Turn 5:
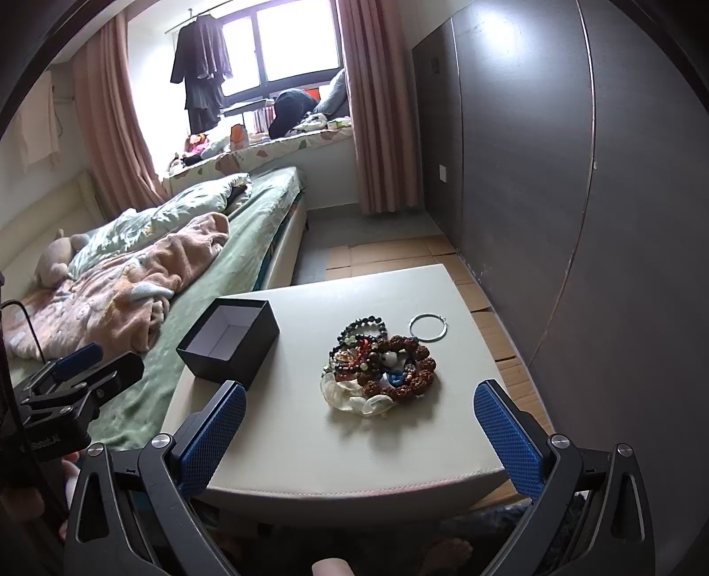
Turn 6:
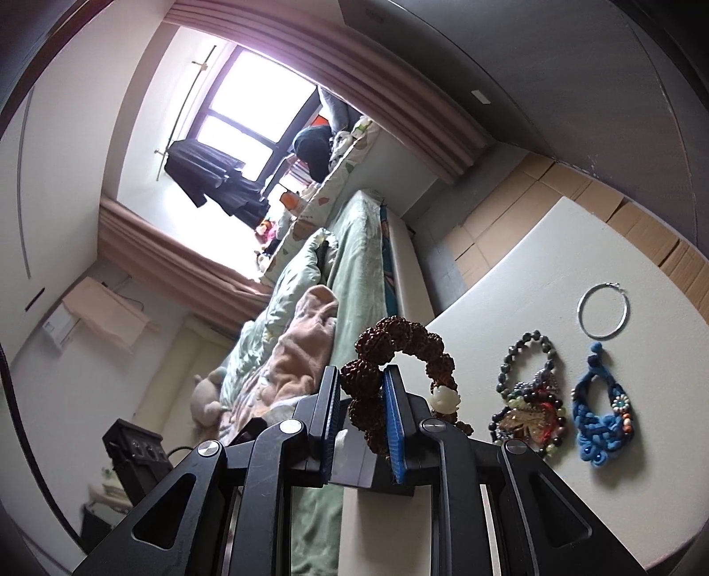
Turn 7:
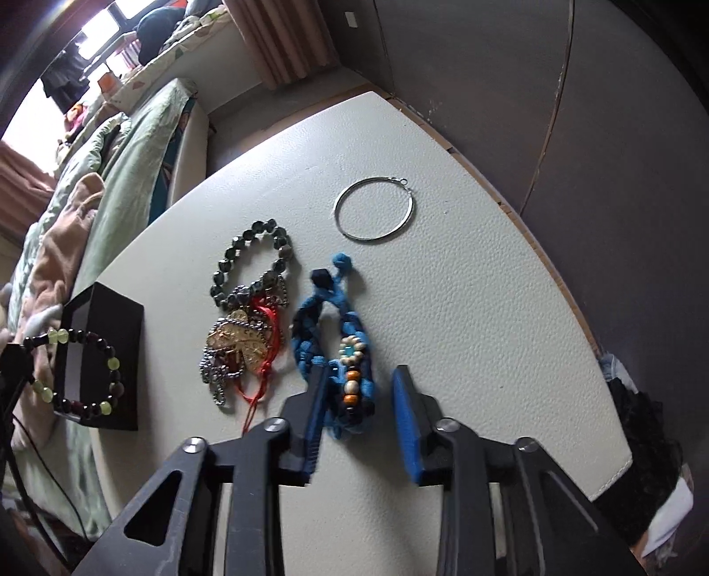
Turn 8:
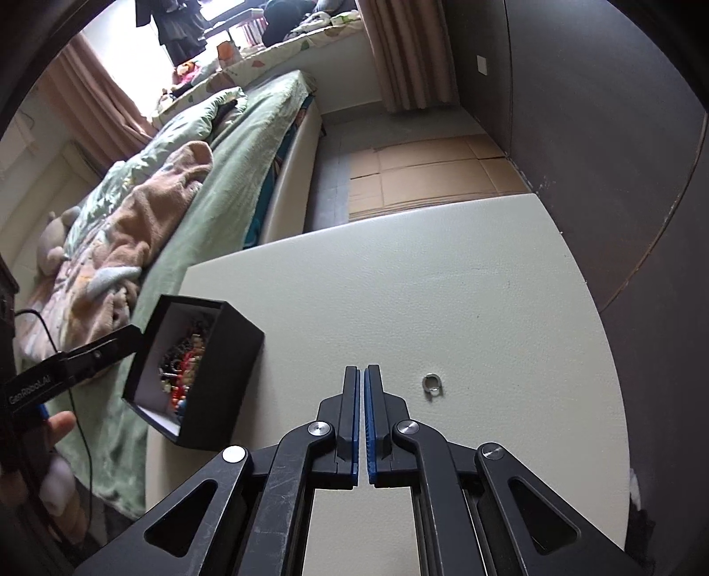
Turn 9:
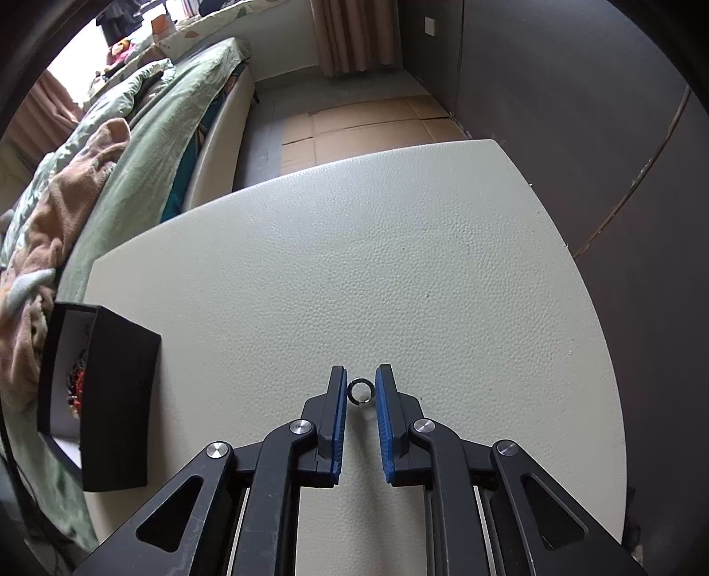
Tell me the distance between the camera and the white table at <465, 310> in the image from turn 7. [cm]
Roughly 12.5 cm from the viewpoint.
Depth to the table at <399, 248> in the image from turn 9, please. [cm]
The camera is 15.2 cm from the table at <399, 248> in the image from turn 9.
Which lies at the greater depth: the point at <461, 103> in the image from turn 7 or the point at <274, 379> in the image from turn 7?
I'd go with the point at <461, 103> in the image from turn 7.
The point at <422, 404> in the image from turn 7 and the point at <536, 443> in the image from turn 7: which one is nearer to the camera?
The point at <536, 443> in the image from turn 7 is in front.
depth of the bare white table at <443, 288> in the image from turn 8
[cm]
It's 20.6 cm away.
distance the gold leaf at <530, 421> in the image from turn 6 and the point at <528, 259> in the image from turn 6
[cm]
Just about 17.6 cm.
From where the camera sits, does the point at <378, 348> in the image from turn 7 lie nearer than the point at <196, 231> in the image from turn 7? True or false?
True.
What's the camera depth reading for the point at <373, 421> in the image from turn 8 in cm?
Its depth is about 8.4 cm.
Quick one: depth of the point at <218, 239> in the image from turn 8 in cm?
I'd say 40.5 cm.
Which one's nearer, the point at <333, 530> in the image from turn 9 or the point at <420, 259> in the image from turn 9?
I'd say the point at <333, 530> in the image from turn 9.
